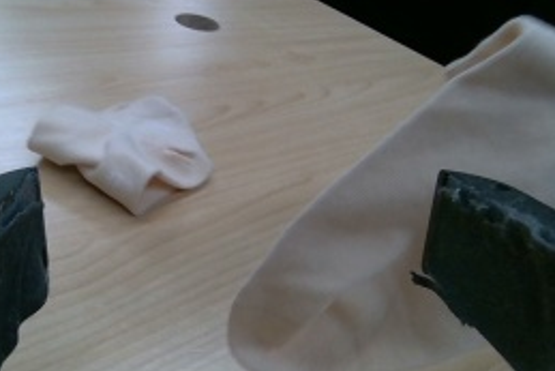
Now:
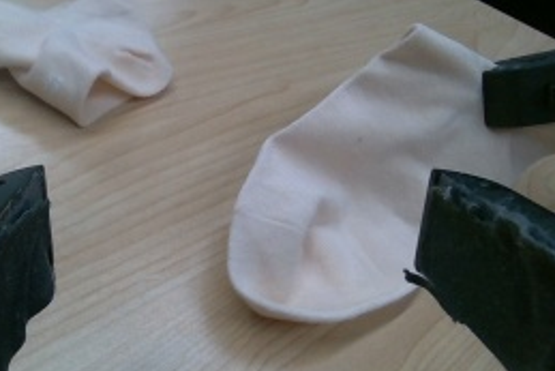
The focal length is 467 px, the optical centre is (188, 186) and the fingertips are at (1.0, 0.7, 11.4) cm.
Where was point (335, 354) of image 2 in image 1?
out of view
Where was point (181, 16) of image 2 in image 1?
[217, 111]
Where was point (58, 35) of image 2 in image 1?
[119, 137]
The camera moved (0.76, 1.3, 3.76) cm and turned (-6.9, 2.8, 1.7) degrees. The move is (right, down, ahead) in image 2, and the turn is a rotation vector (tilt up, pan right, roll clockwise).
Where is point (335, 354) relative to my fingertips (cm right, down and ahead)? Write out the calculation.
Match in image 1: out of view, so can't triangulate
Depth ≈ 15.4 cm
Right of the camera = (x - centre x) · depth / focal length = (335 - 188) · 15.4 / 467 = 4.8 cm
Down from the camera = (y - centre y) · depth / focal length = (354 - 186) · 15.4 / 467 = 5.5 cm
Offset = (right, down, depth) - fingertips = (4.8, 5.5, 15.4) - (1.0, 0.7, 11.4) = (3.8, 4.8, 4.0) cm
Is that point where the fingertips would close? no
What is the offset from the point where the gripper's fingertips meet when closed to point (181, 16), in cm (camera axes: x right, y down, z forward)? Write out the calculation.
Match in image 1: (217, 111)
Lens distortion: small
With the camera's turn undone = (217, 111) rotated by (6.9, -2.8, -1.7) degrees = (191, 52)
Disparity in y = 52 - 16 = 36 px
Pixels from centre = 52 - 186 = -134 px
Depth = (focal length · move down - pixels from centre · move ahead) / disparity = (467 · 1.3 - (-134) · 3.76) / 36 = (607.1 - (-503.84)) / 36 = 1110.94 / 36 = 30.9 cm
Right of the camera = (x - centre x) · depth / focal length = (181 - 188) · 30.9 / 467 = -0.5 cm
Down from the camera = (y - centre y) · depth / focal length = (16 - 186) · 30.9 / 467 = -11.2 cm
Offset = (right, down, depth) - fingertips = (-0.5, -11.2, 30.9) - (1.0, 0.7, 11.4) = (-1.5, -11.9, 19.5) cm
Is that point where the fingertips would close? no
